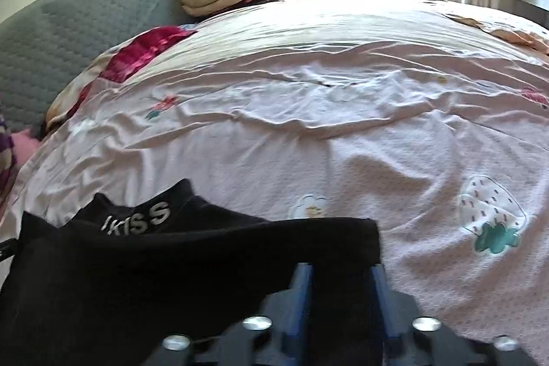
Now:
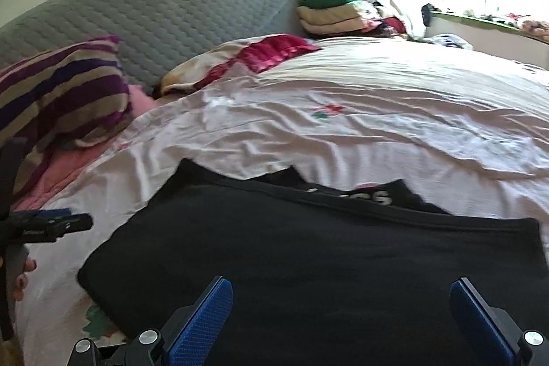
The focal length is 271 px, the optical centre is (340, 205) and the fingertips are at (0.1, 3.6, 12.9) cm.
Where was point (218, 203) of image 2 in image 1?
[41, 257]
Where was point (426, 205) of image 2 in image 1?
[203, 209]
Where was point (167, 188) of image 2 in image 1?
[21, 249]
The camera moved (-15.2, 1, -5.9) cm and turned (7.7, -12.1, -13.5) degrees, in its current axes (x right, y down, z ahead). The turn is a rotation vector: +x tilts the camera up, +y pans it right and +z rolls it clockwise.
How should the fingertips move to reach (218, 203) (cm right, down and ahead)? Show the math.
Match in image 1: (41, 257)
Lens distortion: too large to triangulate
Estimated depth ≈ 25.8 cm
Right of the camera ≈ -12.5 cm
Down from the camera ≈ -0.2 cm
From the fingertips = (right, down, depth) - fingertips = (-12.5, -0.2, 25.8) - (0.1, 3.6, 12.9) = (-12.6, -3.8, 12.9) cm
Between the fingers? no
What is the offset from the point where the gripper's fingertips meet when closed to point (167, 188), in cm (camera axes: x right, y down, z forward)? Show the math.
Match in image 1: (21, 249)
Lens distortion: too large to triangulate
Estimated depth ≈ 28.3 cm
Right of the camera ≈ -21.3 cm
Down from the camera ≈ -2.0 cm
From the fingertips = (right, down, depth) - fingertips = (-21.3, -2.0, 28.3) - (0.1, 3.6, 12.9) = (-21.4, -5.6, 15.4) cm
Between the fingers? no
